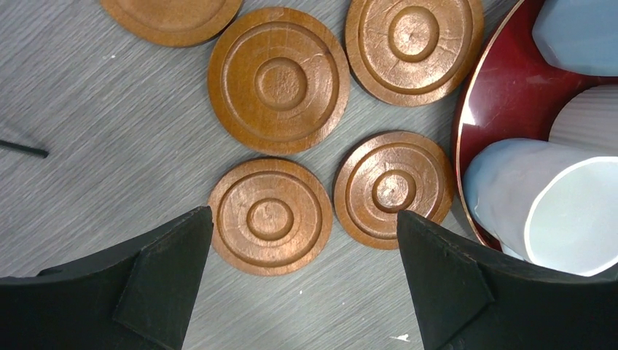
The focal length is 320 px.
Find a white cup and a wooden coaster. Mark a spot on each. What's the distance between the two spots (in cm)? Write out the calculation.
White cup: pixel (541, 185), depth ≈ 19.9 cm
Wooden coaster: pixel (278, 69), depth ≈ 24.3 cm
Gap across the image ≈ 19.4 cm
Depth gap = 24.3 - 19.9 = 4.4 cm
Straight-line distance = sqrt(gap across the image^2 + depth gap^2) = sqrt(19.4^2 + 4.4^2) = 19.9 cm
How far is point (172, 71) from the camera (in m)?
0.241
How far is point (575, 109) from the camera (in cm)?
25.6
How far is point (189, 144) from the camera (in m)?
0.258
